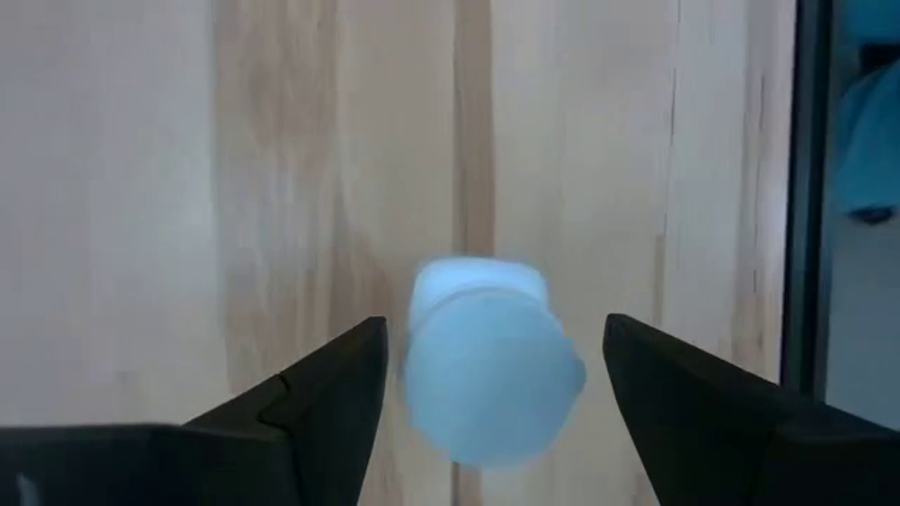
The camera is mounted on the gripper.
The sideways correction needed to align the end effector with the white bottle at (495, 367) is 0.2 cm to the left.
